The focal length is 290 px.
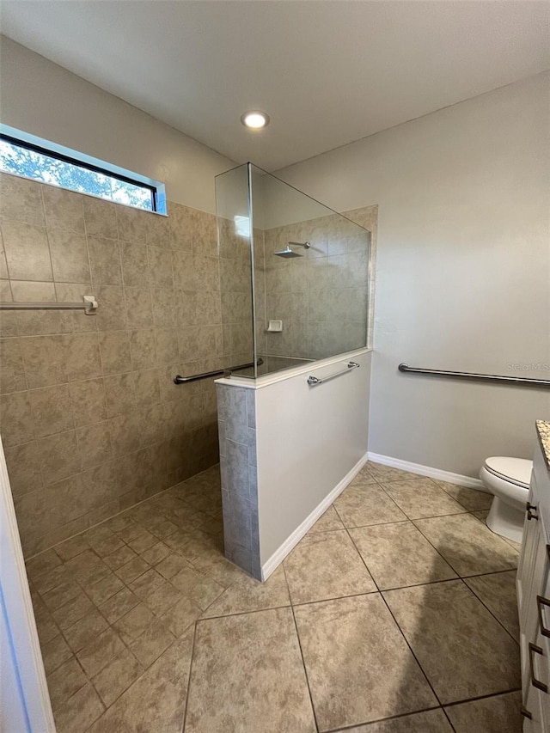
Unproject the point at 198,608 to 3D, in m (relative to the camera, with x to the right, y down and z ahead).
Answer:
(-0.35, 1.11, 1.32)

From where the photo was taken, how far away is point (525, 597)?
42.9 inches

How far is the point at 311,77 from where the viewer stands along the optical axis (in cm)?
164

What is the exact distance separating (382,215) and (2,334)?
8.41ft

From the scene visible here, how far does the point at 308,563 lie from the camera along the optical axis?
1.57 meters

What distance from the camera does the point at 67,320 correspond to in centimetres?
164

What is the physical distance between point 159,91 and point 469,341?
255 centimetres

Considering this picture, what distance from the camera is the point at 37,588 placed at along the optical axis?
1.44 m

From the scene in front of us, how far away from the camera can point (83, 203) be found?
1.66 meters

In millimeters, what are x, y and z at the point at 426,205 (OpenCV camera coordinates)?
(1089, -1154, 2072)

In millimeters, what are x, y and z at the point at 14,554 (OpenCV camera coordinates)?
(-582, 420, 645)

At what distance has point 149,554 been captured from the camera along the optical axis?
164cm

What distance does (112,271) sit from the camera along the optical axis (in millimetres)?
1815

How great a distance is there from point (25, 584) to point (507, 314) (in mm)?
2578

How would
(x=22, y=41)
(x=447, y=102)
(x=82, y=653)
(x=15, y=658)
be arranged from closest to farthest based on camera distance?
(x=15, y=658) < (x=82, y=653) < (x=22, y=41) < (x=447, y=102)

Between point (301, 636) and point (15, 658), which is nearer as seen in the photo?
point (15, 658)

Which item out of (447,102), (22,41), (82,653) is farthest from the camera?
(447,102)

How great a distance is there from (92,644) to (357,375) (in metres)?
2.08

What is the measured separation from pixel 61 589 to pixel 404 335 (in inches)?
104

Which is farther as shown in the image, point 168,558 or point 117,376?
point 117,376

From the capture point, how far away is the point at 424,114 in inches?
78.0

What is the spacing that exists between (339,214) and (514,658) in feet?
8.79

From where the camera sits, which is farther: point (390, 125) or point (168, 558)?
point (390, 125)
